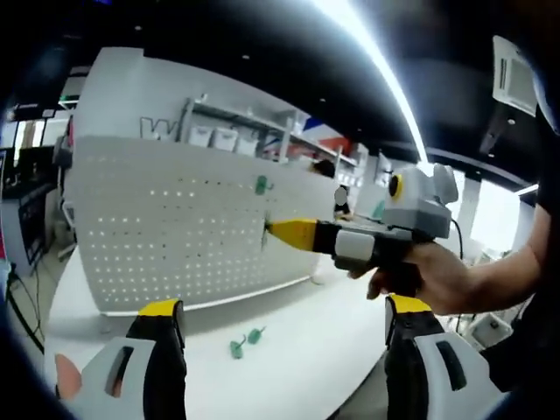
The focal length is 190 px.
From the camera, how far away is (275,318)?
16.70 inches

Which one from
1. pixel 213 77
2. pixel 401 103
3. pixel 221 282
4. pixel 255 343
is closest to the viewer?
pixel 255 343

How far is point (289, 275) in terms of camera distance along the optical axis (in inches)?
23.12

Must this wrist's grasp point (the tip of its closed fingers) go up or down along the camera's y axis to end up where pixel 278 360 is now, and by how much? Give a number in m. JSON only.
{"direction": "down", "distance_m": 0.249}

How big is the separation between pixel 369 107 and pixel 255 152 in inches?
94.07

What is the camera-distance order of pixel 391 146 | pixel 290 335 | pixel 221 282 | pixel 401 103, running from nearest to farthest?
pixel 290 335 < pixel 221 282 < pixel 401 103 < pixel 391 146

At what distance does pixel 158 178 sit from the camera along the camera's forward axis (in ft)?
0.872

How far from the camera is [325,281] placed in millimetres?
668

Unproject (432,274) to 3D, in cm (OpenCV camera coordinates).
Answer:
(13.9, 5.6, 12.4)

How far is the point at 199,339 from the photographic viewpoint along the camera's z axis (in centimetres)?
29.8

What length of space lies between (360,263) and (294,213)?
36.6 cm

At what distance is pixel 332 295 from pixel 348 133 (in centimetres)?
479.5

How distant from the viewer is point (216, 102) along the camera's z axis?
237.1 centimetres

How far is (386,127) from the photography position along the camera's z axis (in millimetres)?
3505

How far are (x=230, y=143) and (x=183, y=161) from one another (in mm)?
2047

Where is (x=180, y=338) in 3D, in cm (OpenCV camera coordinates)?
(-5.3, 6.4, 7.0)

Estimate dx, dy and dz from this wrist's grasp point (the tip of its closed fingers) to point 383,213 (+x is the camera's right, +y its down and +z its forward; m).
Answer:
(0.119, -0.050, 0.067)

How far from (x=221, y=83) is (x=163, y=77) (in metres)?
0.960

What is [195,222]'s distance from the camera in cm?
33.6

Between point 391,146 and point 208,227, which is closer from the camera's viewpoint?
point 208,227

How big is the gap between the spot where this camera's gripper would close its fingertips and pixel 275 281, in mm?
454

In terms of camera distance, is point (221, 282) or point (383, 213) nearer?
point (383, 213)

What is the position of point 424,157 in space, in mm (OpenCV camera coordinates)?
(3855, -1519, 3790)

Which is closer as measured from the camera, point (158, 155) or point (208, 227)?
point (158, 155)

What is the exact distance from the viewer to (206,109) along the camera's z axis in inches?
76.93

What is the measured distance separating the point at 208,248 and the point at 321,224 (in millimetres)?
296

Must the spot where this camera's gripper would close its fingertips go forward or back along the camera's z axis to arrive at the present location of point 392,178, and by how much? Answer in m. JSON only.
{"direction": "forward", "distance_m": 0.044}
